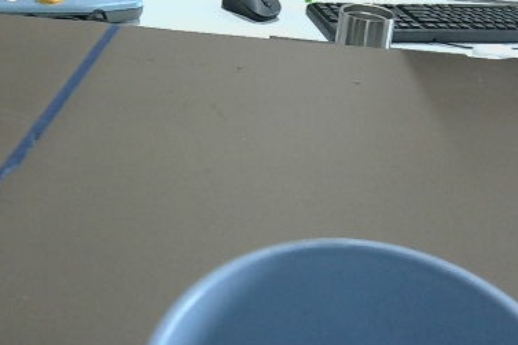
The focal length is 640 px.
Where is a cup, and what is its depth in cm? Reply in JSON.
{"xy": [366, 25], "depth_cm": 64.2}
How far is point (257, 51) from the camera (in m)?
0.580
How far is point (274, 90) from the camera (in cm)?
51.0
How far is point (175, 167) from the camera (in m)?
0.395
